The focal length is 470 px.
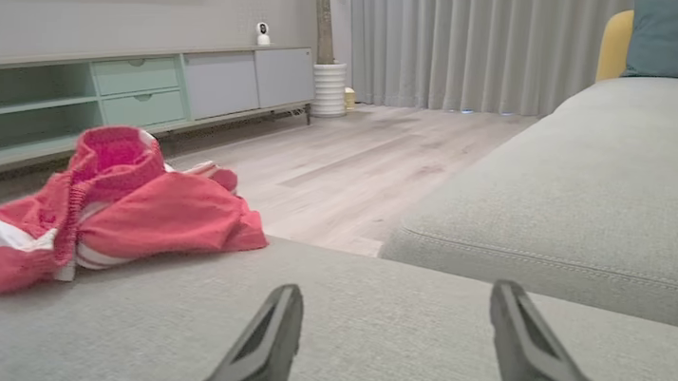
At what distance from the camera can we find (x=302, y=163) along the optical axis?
7.542 feet

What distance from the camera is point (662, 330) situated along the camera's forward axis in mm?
278

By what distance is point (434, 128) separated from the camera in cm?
310.9

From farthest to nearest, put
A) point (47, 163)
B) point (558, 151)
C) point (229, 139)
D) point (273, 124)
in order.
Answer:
point (273, 124) > point (229, 139) > point (47, 163) > point (558, 151)

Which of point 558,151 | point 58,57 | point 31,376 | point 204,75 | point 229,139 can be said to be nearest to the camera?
point 31,376

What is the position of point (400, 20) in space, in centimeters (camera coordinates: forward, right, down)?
(394.7, 50.1, -134.9)

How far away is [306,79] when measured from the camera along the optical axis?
323.6 cm

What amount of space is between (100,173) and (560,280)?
18.02 inches

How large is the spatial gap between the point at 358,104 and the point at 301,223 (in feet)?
9.569

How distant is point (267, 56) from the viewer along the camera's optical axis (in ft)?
9.597

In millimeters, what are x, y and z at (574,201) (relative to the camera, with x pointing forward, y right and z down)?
(539, 282, 12)

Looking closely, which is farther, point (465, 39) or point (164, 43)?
point (465, 39)

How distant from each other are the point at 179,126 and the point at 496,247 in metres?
2.234

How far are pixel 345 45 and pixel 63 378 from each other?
4116 millimetres

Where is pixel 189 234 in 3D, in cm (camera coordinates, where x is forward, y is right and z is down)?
(41.3, -12.7, 3.8)

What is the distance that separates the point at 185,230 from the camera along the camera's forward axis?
16.39 inches

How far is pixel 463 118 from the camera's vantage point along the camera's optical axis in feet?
11.399

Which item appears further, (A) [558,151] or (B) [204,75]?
(B) [204,75]

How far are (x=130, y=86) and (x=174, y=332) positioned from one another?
2.201m

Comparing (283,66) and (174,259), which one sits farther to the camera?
(283,66)

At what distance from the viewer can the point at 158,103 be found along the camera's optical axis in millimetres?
2385

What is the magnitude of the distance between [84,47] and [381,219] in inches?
69.87

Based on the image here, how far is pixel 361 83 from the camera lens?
4.291m
